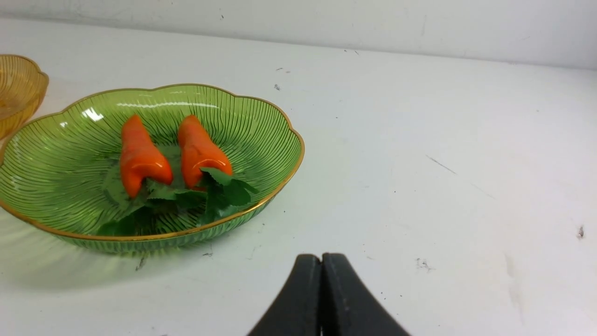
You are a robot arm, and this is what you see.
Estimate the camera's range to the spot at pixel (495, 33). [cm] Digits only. 71.6
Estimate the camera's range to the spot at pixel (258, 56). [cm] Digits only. 68.4
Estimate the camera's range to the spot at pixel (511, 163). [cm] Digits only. 45.9
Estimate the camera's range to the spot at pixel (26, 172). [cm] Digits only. 34.8
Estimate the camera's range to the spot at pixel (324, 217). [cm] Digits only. 36.5
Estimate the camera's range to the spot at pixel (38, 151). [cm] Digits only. 37.3
